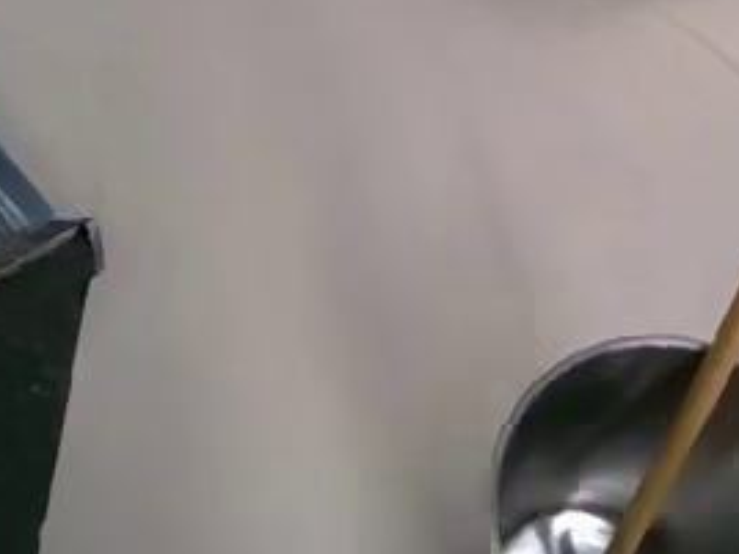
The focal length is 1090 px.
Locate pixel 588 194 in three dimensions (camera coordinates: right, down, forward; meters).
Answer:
(0.062, -0.024, 0.307)

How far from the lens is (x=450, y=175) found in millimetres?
311

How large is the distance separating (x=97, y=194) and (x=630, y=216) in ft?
0.49

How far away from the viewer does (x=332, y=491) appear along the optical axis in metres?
0.27

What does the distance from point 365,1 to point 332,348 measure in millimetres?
118

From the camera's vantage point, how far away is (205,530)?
0.27m

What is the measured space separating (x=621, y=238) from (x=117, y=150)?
14.4cm

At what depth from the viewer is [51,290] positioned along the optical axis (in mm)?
90

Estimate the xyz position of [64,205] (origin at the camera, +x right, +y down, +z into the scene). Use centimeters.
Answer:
(-8.3, -2.0, 30.2)

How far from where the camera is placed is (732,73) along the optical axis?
0.33 metres

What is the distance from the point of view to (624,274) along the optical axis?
296mm

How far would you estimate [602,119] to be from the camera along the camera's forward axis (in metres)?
0.32

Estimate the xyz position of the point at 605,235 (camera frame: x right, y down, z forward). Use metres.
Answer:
(0.066, -0.012, 0.301)

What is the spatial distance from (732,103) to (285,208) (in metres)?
0.14

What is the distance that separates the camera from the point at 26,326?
0.09 meters

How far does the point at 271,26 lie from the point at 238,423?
128 millimetres

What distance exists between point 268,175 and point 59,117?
6.4cm

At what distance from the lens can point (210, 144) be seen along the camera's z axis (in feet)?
1.03
